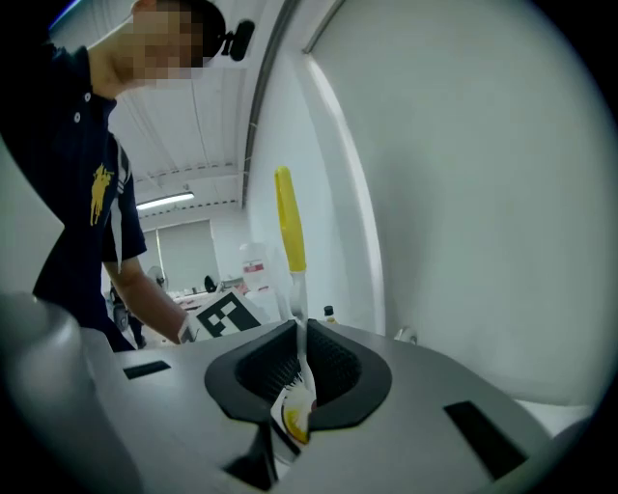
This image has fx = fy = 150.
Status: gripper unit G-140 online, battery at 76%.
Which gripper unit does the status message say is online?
The gripper unit online is G-140.
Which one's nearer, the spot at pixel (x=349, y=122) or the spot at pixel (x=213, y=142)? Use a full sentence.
In the comparison between the spot at pixel (x=349, y=122) and the spot at pixel (x=213, y=142), the closer to the camera is the spot at pixel (x=349, y=122).
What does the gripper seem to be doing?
Holding a utensil with a yellow handle
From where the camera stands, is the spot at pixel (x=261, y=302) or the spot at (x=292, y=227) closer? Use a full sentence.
In the depth comparison of the spot at pixel (x=261, y=302) and the spot at (x=292, y=227), the closer one is the spot at (x=292, y=227).
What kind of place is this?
An indoor room, like a workshop or lab
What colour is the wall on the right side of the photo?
White or pale grey
